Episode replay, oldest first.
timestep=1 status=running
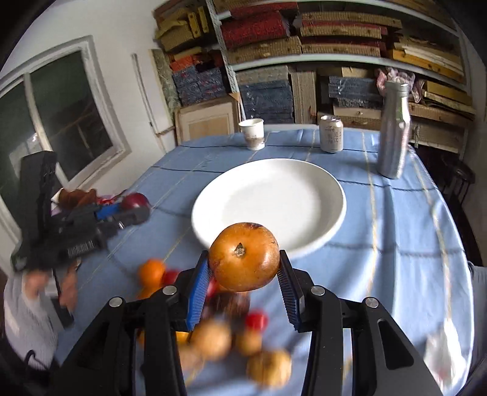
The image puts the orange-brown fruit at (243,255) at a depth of 102 millimetres.
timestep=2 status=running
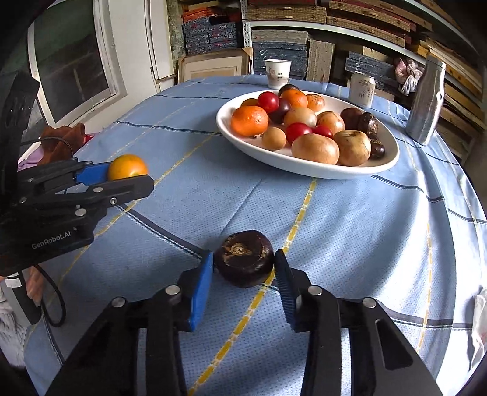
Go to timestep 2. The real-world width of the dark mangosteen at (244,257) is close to 37 millimetres.
